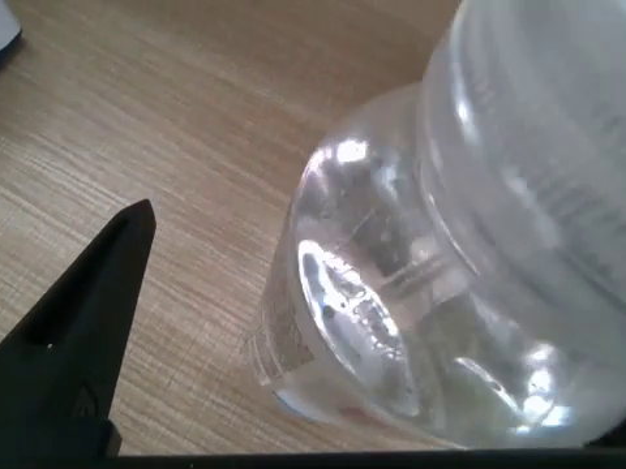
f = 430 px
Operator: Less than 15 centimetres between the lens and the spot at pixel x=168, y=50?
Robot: No
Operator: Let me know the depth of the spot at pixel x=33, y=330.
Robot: 7.5 centimetres
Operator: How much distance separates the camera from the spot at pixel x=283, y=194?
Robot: 23.3 centimetres
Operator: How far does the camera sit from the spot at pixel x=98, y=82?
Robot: 23.3 centimetres
